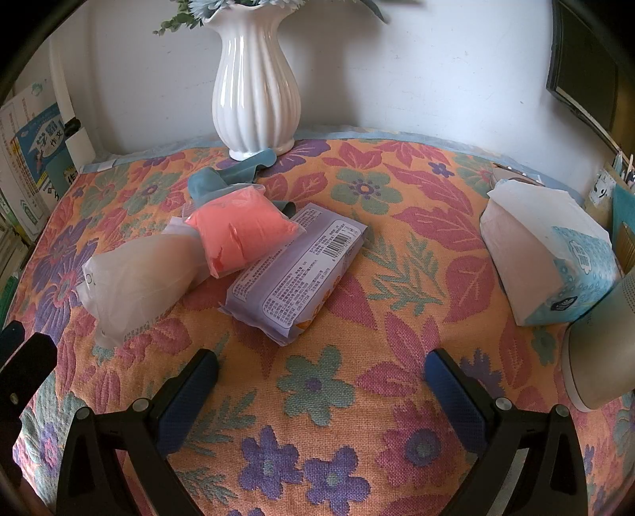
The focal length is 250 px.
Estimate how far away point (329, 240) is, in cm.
12.7
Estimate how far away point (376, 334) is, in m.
0.118
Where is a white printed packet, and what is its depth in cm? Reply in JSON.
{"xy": [278, 294], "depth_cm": 10.9}
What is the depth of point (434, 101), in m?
0.252
